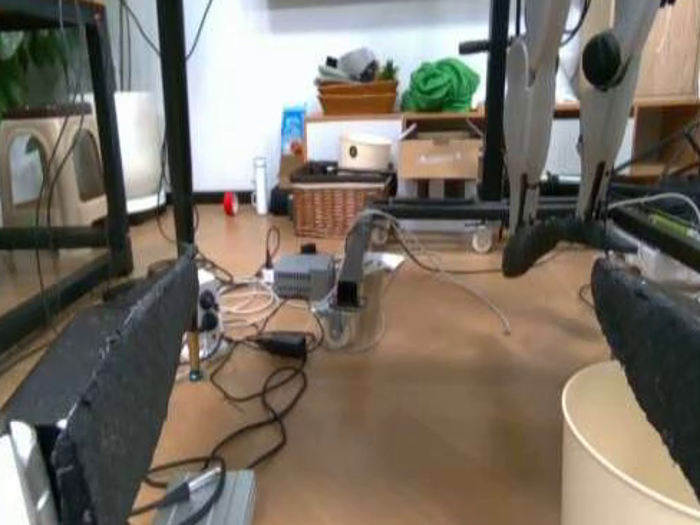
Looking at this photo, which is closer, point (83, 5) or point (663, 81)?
point (83, 5)

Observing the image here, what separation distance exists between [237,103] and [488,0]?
1.376m

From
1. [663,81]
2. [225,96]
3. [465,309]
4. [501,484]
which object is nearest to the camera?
[501,484]

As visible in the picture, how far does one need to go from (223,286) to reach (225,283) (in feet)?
0.065

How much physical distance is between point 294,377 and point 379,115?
1.350 metres

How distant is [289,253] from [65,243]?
81.9cm

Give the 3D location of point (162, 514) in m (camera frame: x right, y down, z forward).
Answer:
(-0.276, 0.278, 0.676)

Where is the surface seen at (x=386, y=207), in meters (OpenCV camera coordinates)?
(0.142, -0.162, 1.793)

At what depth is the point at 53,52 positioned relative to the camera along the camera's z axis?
7.525 ft

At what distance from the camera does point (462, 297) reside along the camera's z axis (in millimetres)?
1427

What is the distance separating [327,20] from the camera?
241.4 cm

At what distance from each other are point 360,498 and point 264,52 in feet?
6.958

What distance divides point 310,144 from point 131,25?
116.3cm

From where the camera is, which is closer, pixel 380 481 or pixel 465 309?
pixel 380 481

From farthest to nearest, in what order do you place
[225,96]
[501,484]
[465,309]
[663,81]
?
[225,96] > [663,81] > [465,309] > [501,484]

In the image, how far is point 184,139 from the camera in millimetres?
910

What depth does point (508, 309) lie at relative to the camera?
1.351 meters

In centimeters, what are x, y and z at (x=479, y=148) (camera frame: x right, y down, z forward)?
(52.5, -34.7, 186.9)

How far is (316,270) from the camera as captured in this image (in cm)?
144.9

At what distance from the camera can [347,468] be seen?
820mm

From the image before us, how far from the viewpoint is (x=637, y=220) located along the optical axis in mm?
1528

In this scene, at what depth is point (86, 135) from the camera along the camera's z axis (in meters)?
2.007

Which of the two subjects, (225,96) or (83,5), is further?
(225,96)
